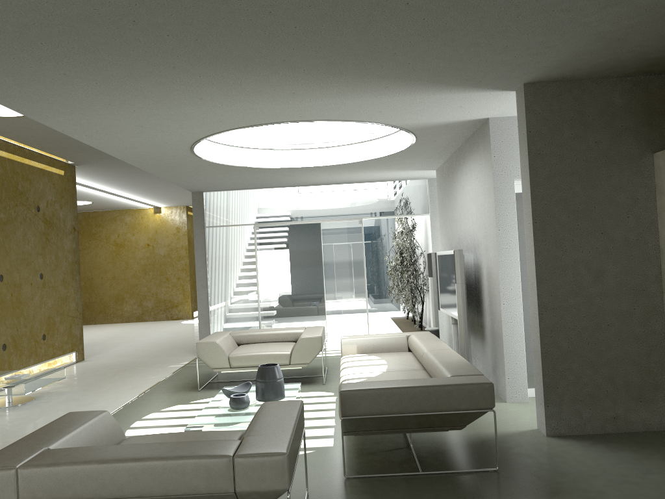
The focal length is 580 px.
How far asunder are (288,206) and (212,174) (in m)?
1.89

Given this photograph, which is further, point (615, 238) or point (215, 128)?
point (215, 128)

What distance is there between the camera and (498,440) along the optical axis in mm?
4334

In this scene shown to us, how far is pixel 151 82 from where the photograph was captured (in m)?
3.92

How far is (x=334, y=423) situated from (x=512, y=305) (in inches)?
78.6

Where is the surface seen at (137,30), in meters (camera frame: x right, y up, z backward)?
(-1.04, 1.16, -3.07)

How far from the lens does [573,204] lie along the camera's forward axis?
4.41 m

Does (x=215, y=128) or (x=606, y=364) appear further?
(x=215, y=128)

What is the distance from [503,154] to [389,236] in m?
10.1

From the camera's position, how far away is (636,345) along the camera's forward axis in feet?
14.3

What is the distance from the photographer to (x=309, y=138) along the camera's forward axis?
7214 millimetres

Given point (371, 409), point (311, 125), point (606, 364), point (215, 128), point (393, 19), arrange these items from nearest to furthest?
point (393, 19), point (371, 409), point (606, 364), point (215, 128), point (311, 125)

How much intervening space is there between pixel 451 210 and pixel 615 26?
427cm

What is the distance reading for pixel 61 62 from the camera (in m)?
3.45

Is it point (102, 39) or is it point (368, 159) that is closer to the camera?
point (102, 39)

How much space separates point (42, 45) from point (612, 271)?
413cm

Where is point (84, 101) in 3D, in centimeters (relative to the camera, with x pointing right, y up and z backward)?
(-183, 109, -424)

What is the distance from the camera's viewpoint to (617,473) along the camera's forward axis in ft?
11.8

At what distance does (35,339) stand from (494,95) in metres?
7.08

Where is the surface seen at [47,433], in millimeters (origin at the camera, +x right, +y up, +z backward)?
(-1536, -990, -3107)

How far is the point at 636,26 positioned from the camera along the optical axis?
3414 millimetres

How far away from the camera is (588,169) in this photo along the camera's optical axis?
4.41 m

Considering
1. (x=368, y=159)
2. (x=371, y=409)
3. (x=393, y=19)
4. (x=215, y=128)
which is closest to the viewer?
(x=393, y=19)
